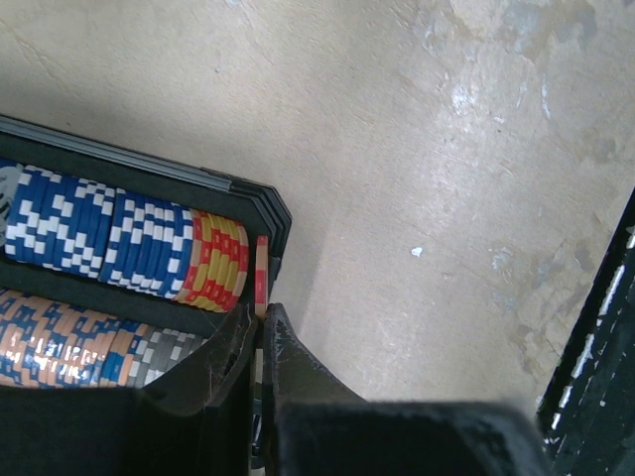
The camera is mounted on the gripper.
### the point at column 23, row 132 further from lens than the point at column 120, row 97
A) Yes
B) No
B)

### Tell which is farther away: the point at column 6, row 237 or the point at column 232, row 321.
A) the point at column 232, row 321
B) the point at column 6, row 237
B)

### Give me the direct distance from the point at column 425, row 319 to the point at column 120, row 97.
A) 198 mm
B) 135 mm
A)

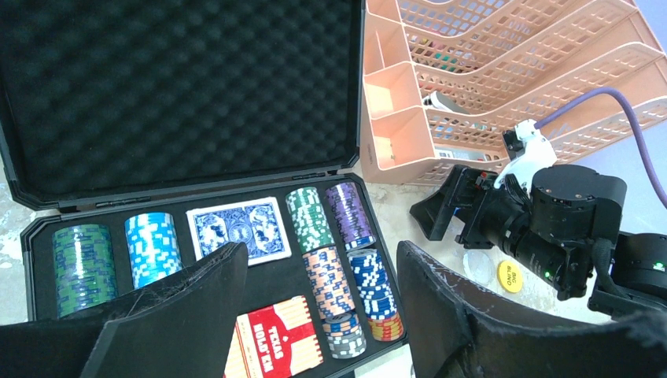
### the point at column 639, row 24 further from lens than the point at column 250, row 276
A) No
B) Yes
B)

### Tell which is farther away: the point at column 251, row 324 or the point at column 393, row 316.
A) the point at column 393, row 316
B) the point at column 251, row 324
A)

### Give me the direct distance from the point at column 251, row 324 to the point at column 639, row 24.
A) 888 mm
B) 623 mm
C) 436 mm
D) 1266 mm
B)

